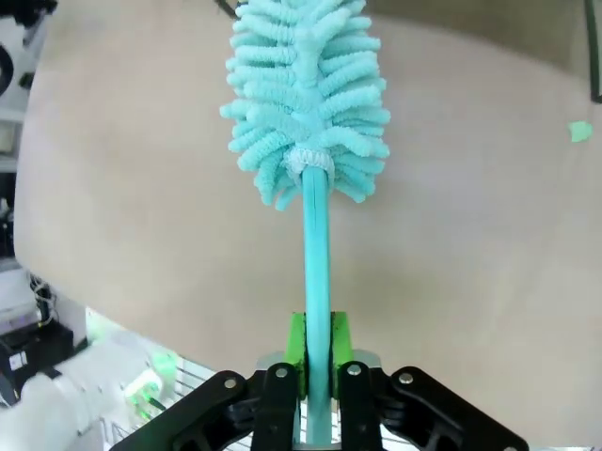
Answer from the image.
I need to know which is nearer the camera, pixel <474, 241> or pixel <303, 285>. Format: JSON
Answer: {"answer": "pixel <474, 241>"}
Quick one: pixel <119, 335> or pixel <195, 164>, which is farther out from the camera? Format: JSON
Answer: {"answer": "pixel <119, 335>"}
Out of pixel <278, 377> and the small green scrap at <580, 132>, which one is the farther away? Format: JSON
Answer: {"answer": "small green scrap at <580, 132>"}
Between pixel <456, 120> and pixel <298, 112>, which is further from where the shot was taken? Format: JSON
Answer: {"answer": "pixel <456, 120>"}
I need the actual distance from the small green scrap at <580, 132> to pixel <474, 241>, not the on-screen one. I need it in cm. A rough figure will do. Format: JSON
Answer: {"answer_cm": 17}
